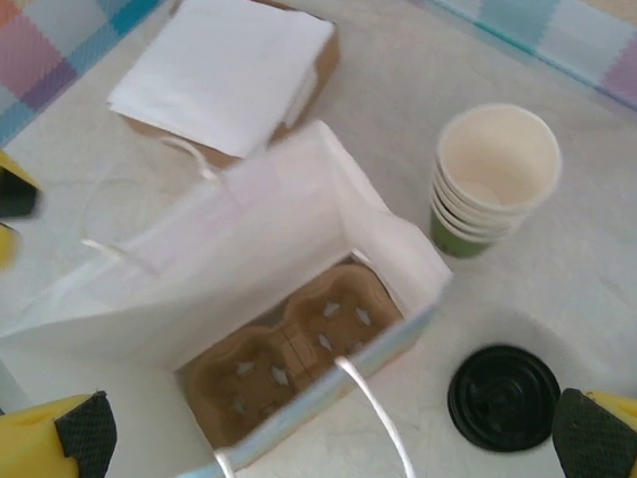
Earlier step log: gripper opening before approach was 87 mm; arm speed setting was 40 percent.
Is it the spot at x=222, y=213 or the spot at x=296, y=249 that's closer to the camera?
spot at x=222, y=213
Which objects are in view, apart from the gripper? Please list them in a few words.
Paper bag, drink carrier, stacked cups, black lid, napkins in a holder, tablecloth
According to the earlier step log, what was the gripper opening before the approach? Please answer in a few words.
87 mm
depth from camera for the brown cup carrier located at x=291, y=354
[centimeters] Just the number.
43.0
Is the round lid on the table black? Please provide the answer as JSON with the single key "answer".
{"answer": "yes"}
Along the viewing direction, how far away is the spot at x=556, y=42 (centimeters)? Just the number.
53.9
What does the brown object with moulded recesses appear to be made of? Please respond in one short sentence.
It appears to be made of moulded paper pulp.
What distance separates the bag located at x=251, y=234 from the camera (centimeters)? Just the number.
30.6
